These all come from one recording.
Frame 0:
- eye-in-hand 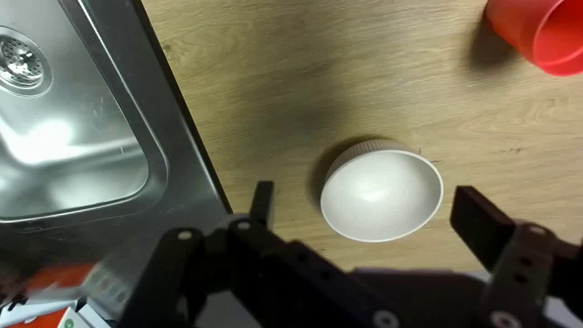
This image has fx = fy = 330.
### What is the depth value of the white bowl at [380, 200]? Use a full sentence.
In this image, the depth of the white bowl at [380, 200] is roughly 472 mm.

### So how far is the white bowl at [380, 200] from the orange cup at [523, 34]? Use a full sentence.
The direct distance between the white bowl at [380, 200] and the orange cup at [523, 34] works out to 259 mm.

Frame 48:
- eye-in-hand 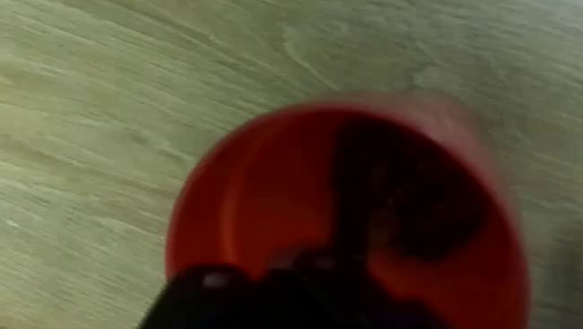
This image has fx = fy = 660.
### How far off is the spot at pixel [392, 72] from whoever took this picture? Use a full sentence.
The spot at pixel [392, 72] sits 220 mm from the camera.

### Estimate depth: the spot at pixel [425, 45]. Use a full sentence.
The spot at pixel [425, 45] appears at a camera distance of 215 mm.

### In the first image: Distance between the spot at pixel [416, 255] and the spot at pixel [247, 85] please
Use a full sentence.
The distance separating the spot at pixel [416, 255] and the spot at pixel [247, 85] is roughly 400 mm.

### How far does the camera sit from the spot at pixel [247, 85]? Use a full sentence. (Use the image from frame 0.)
From where the picture was taken, the spot at pixel [247, 85] is about 397 mm away.

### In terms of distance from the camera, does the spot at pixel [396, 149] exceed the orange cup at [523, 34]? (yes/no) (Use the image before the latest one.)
yes

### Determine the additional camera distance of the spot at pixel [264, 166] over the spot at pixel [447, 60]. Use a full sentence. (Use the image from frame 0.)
Along the optical axis, the spot at pixel [264, 166] is offset behind the spot at pixel [447, 60] by 85 mm.

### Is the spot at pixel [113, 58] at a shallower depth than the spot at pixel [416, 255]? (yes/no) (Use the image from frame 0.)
yes

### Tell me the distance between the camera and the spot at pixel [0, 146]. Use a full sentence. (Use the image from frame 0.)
The distance from the camera to the spot at pixel [0, 146] is 458 mm.

